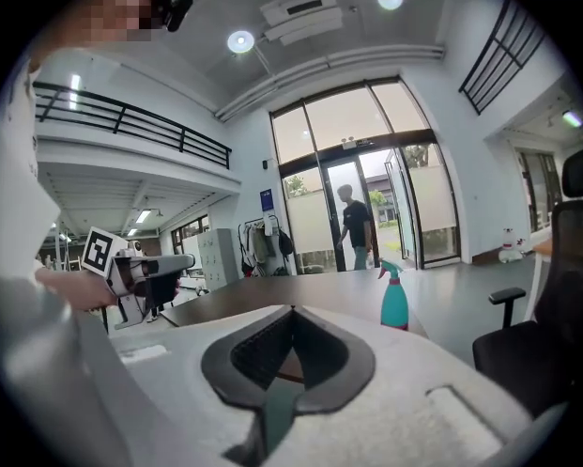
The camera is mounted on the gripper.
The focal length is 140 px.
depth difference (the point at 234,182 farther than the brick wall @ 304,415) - Not in this picture.
bottle pixel - 393,296
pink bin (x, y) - No pink bin in view.
